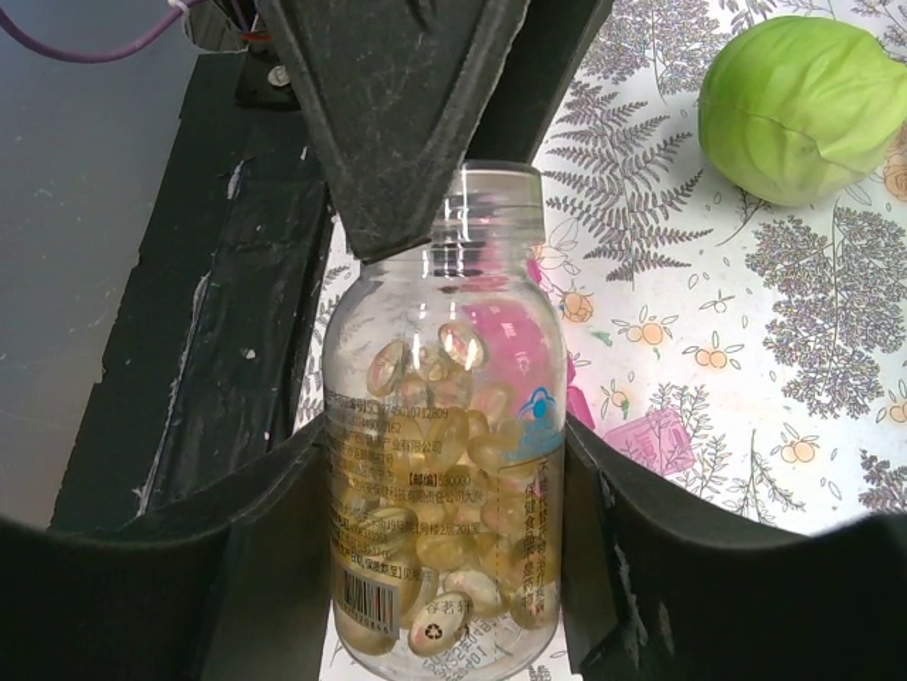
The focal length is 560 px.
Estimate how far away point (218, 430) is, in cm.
32.0
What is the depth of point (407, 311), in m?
0.10
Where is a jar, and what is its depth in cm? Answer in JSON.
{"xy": [445, 365], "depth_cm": 9.7}
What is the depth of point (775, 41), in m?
0.26
